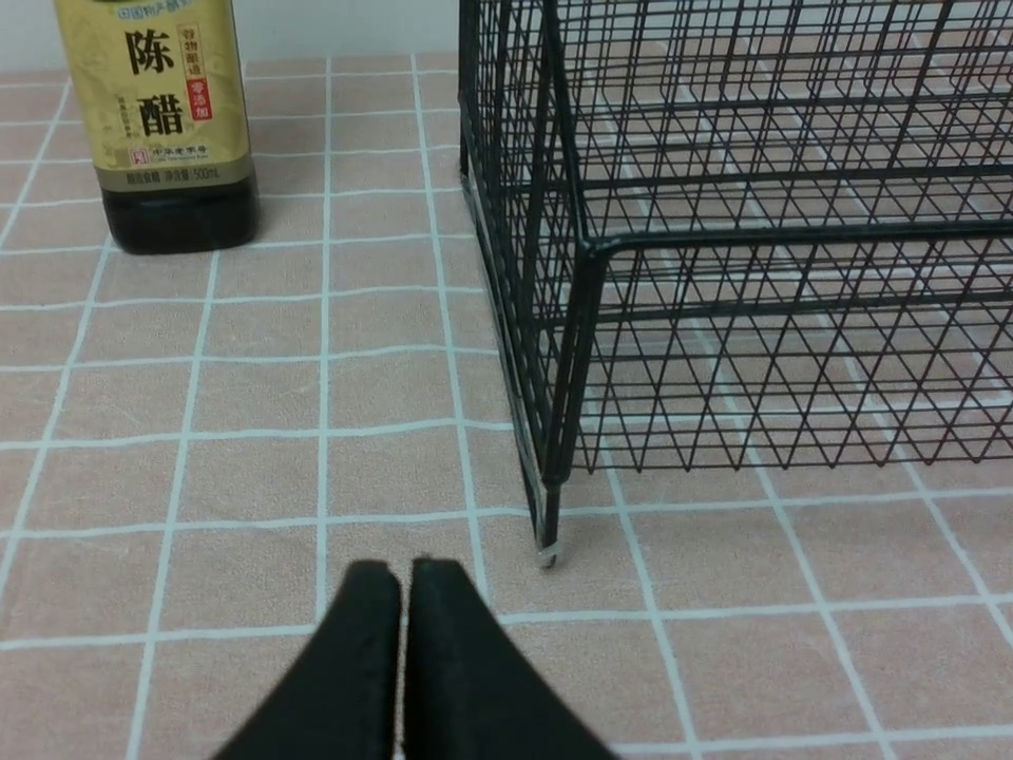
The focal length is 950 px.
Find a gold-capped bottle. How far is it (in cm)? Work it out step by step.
Location: (168, 137)
Endpoints: (87, 131), (245, 110)
Span in the image = √((245 - 87)² + (131 - 110)²) = 159 px
Actual span ≈ 5.8 cm
Depth = focal length × actual span / span in the image = 950 × 5.8 / 159 = 34.7 cm
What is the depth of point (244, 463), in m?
0.30
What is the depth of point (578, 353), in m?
0.22
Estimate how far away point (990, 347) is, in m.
0.31
